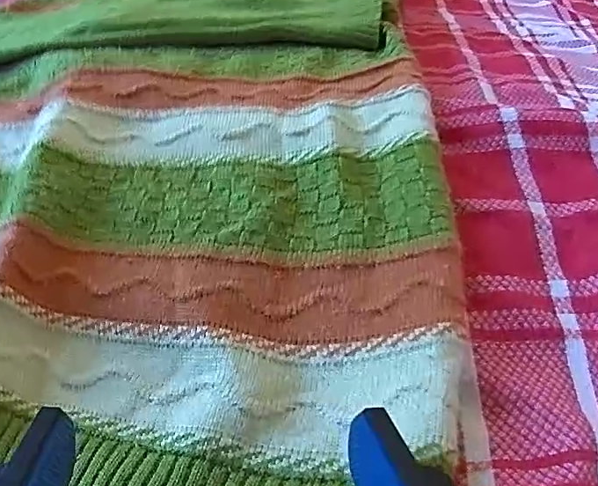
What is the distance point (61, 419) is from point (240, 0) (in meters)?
0.321

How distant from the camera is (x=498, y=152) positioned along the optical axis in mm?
222

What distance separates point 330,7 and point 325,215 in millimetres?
184

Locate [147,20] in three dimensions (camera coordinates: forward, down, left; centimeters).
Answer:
(32.0, -14.4, 9.3)

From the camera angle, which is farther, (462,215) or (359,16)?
(359,16)

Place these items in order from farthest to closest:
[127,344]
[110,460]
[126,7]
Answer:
[126,7], [127,344], [110,460]

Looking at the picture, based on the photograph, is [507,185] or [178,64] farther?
[178,64]

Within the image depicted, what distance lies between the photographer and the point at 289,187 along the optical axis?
21.1cm

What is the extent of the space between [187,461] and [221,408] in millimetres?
18

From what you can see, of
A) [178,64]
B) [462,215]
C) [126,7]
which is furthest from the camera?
[126,7]

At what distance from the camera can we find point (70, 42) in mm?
309

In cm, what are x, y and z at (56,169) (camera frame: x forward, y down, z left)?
(21.3, -3.2, 10.1)

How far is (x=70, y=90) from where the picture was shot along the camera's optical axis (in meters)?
0.254

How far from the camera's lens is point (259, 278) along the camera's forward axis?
7.17 inches

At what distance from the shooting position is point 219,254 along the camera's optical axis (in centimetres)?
18.7

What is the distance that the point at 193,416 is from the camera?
0.147 meters

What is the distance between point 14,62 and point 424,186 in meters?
0.295

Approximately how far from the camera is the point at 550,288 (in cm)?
17.5

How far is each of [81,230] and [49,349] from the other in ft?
0.177

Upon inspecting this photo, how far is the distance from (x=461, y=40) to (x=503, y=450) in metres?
0.272

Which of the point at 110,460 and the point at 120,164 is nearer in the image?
the point at 110,460

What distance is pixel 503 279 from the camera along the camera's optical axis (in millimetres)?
178

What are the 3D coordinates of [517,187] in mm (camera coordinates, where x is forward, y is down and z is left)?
(209, -23, -90)
